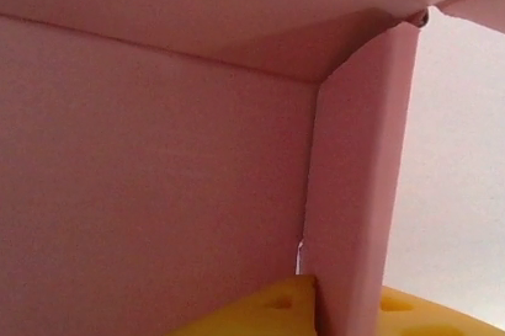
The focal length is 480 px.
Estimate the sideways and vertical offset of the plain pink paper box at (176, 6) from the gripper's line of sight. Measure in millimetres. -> 25 mm left and 55 mm up
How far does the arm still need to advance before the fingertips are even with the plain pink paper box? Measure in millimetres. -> approximately 9 mm
